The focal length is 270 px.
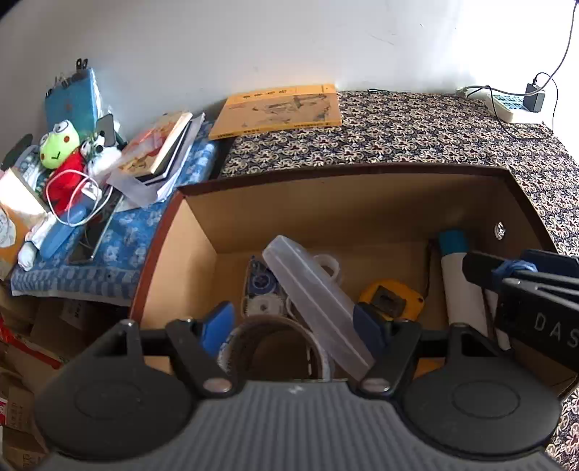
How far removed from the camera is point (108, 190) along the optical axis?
0.436 m

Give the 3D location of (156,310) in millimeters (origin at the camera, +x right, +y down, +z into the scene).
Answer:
(-107, 52, 179)

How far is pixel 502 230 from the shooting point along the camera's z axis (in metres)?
0.212

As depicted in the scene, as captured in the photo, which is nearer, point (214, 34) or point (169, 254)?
point (169, 254)

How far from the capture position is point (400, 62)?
0.472m

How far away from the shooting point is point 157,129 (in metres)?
0.503

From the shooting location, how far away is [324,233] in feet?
0.885

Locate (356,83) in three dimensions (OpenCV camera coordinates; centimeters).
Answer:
(13.1, -35.8, 52.8)

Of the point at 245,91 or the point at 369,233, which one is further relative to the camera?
the point at 245,91

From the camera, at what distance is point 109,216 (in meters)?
0.400

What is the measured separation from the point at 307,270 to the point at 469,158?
1.156 ft

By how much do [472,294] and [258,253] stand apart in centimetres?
22.8

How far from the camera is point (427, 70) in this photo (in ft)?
1.556

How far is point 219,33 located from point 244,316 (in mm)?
562

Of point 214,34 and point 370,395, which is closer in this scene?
point 370,395

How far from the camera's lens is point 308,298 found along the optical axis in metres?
0.199

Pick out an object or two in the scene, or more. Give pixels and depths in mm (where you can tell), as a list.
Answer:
- tape roll (275, 333)
- bottle (460, 283)
- box (362, 203): 238 mm
- clear case (315, 297)

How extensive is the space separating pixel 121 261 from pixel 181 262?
19.9cm
